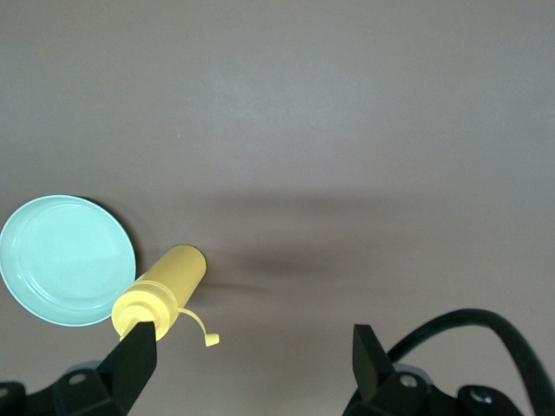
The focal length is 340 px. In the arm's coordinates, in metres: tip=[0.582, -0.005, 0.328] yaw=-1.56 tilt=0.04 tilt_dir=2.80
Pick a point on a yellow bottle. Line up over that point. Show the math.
Yellow bottle: at (157, 298)
Spot straight below the gripper: (272, 216)
Gap right in the image ≈ -0.116 m
Gap up in the image ≈ -0.057 m
Image right, in the arm's axes = (cos(yaw), sin(yaw)) = (cos(-1.56), sin(-1.56)) = (0.011, -1.000)
Image up, in the arm's axes = (-sin(yaw), cos(yaw)) = (1.000, 0.011)
Move = gap right × image right + gap up × image up = -0.116 × (0.011, -1.000) + (-0.057) × (1.000, 0.011) = (-0.058, 0.115) m
Goal = tip + move = (0.582, -0.005) + (-0.058, 0.115) = (0.524, 0.110) m
Length of the move = √((-0.058)² + 0.115²) = 0.129 m
Lined up before the move (within 0.02 m)? 0.129 ≥ 0.02, so no
